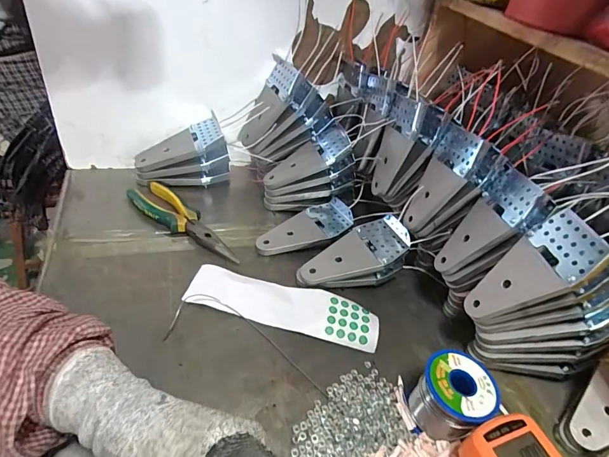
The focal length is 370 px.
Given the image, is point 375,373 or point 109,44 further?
point 109,44

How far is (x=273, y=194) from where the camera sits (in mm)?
557

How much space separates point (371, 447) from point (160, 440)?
20.5cm

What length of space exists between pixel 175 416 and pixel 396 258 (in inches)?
12.50

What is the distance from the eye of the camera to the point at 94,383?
22.5 centimetres

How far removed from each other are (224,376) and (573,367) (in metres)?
0.380

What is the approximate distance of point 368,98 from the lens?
53.8 cm

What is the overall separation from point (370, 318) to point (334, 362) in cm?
7.1

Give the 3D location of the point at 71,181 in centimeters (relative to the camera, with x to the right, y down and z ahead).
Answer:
(-34.3, -6.9, 54.4)

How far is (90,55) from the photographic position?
482 mm

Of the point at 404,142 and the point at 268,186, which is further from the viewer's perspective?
the point at 268,186

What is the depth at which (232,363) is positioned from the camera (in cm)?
37.2

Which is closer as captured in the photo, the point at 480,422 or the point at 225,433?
the point at 225,433

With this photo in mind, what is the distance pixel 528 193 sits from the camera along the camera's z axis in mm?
376

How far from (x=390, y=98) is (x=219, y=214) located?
0.288m

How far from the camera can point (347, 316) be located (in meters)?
0.427

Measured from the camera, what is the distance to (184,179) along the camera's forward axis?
55.8cm

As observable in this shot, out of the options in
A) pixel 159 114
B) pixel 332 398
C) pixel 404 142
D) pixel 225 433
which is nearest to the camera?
pixel 225 433

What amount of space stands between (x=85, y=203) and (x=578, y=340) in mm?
614

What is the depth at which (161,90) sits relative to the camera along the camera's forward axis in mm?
528

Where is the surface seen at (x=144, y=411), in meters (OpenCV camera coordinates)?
(-0.092, 0.105, 0.212)

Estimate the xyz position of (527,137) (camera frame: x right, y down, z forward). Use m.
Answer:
(0.297, -0.121, 0.490)

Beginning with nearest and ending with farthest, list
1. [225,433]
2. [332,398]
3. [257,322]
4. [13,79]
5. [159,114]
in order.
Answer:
[225,433]
[332,398]
[257,322]
[159,114]
[13,79]
